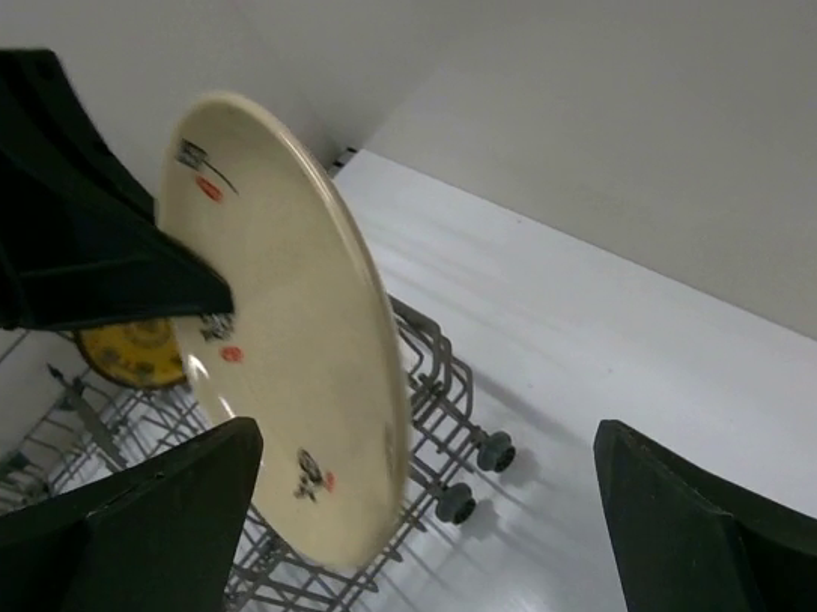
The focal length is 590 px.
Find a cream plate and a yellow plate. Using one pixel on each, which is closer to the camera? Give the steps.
Cream plate: pixel (306, 361), depth ≈ 20.2 cm
Yellow plate: pixel (136, 354), depth ≈ 66.8 cm
Compare the depths: 20.2 < 66.8
Closer to the camera: cream plate
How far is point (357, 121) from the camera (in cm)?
72.6
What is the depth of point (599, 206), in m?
0.508
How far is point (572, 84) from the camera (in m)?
0.399
